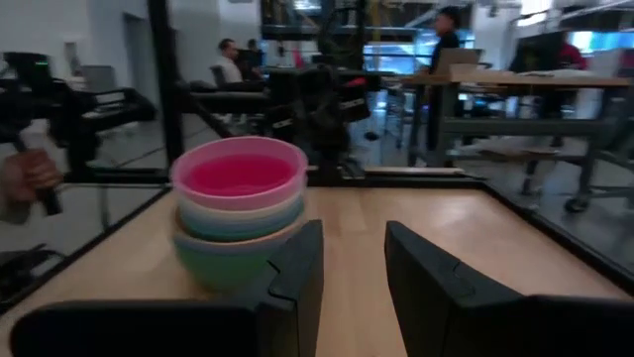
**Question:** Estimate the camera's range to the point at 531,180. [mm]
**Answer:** 3208 mm

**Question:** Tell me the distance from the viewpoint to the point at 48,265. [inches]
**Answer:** 16.2 in

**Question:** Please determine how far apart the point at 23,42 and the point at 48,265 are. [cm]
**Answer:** 546.0 cm

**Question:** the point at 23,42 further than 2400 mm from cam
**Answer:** yes

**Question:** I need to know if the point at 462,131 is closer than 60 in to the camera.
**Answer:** no

